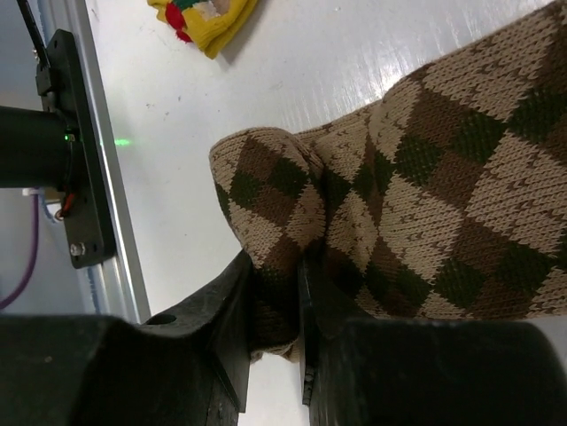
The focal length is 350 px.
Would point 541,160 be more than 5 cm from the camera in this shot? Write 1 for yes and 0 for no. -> 1
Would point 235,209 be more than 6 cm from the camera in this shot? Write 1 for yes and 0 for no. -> 1
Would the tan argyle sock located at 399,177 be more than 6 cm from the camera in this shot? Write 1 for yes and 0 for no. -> 1
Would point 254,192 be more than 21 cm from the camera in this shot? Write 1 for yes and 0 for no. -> 0
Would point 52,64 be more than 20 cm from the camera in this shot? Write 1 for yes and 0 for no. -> 1
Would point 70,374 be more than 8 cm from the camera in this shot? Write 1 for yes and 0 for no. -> 0
